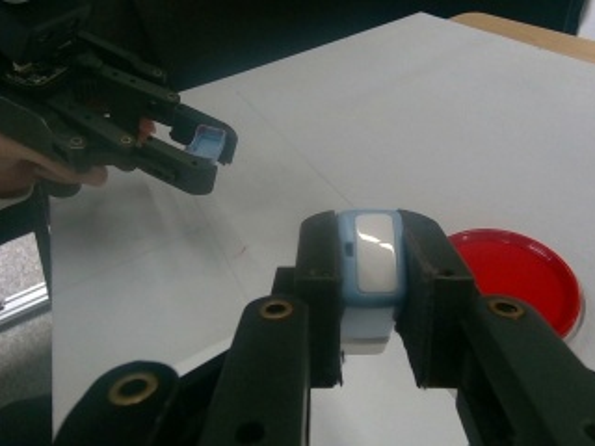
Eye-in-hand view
**Question:** Between pixel 411,294 and the red dish @ 523,274, which is nearer the lens?
**Answer:** Pixel 411,294.

**Question:** Depth of the blue cap @ 209,142 from the viewer?
**Answer:** ~23.2 cm.

**Question:** Compare the depth of pixel 592,214 and pixel 486,147; which is closer to the camera?
**Answer:** Pixel 592,214.

**Question:** Kindly provide the distance between the blue cap @ 209,142 and pixel 592,214.
**Answer:** ~23.3 cm.

**Question:** Which of pixel 473,424 and pixel 160,231 is at the greater distance from the camera?
**Answer:** Pixel 160,231.

